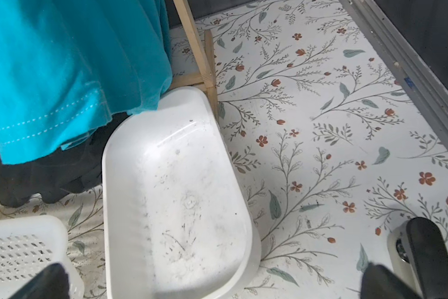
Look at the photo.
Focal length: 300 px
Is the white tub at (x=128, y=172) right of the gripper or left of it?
left
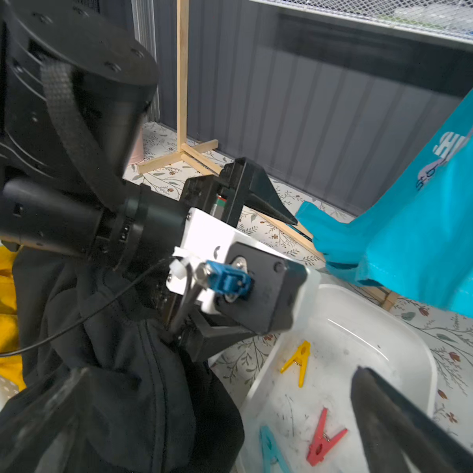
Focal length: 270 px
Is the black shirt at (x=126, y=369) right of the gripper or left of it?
left
